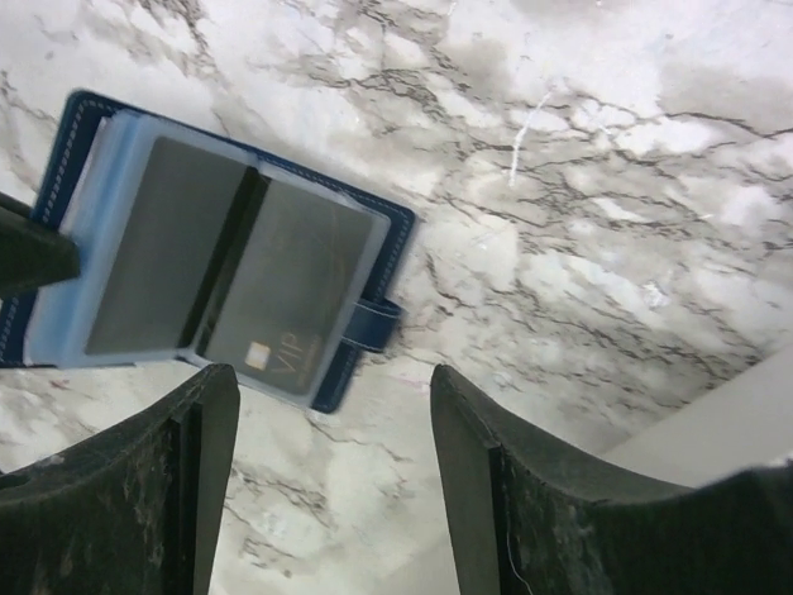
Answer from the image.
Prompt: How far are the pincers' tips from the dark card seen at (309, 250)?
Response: 9.5 cm

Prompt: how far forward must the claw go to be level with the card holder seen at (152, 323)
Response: 5.5 cm

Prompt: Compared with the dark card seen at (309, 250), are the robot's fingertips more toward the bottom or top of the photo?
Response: bottom

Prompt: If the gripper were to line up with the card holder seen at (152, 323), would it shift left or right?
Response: left

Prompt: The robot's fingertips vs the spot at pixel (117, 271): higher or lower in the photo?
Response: lower

